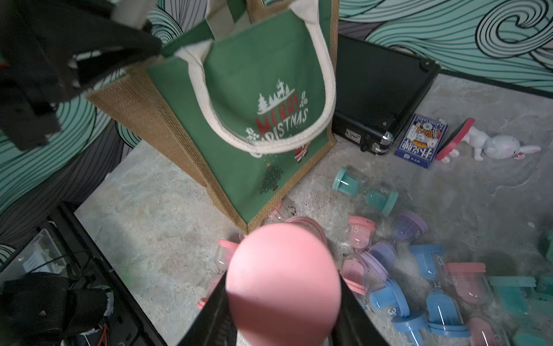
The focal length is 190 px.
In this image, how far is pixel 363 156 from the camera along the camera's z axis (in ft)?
1.298

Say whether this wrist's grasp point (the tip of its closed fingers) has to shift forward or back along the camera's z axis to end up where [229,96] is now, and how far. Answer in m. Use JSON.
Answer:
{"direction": "forward", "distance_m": 0.107}

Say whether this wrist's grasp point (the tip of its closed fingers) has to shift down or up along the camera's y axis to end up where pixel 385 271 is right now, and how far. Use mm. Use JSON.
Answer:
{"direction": "down", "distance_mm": 85}

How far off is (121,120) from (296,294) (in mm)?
207

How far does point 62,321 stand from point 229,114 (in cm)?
38.0

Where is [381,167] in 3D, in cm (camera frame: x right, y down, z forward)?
(19.6, -0.5, 37.9)

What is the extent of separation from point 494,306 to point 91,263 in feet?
2.275

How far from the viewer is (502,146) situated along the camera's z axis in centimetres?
31.8

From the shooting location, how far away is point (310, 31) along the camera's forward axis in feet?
0.703

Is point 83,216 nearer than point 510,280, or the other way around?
point 510,280

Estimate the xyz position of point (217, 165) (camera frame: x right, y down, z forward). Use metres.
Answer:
(-0.080, -0.007, 0.244)

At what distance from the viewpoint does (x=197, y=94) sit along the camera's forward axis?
0.595 feet

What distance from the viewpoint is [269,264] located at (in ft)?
0.248

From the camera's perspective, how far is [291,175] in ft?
1.214

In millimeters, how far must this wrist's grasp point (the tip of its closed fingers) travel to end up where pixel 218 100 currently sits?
169

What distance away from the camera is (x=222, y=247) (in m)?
0.346

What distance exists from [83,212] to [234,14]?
1.809ft

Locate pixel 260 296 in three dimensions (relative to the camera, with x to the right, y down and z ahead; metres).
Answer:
(-0.008, 0.044, 0.073)

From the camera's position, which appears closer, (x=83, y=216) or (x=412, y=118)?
(x=412, y=118)

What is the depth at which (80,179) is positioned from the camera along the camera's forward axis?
51.9 centimetres

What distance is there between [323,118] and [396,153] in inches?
9.65

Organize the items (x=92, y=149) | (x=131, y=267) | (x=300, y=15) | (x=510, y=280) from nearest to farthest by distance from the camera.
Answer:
(x=300, y=15)
(x=510, y=280)
(x=131, y=267)
(x=92, y=149)

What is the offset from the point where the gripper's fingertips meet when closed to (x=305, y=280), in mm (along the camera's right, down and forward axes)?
(9, -12, -22)

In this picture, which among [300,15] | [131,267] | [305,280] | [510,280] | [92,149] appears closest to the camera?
[305,280]

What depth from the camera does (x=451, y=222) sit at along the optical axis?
32.0cm

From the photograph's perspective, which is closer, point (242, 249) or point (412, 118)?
point (242, 249)

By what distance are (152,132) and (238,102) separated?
9.0 cm
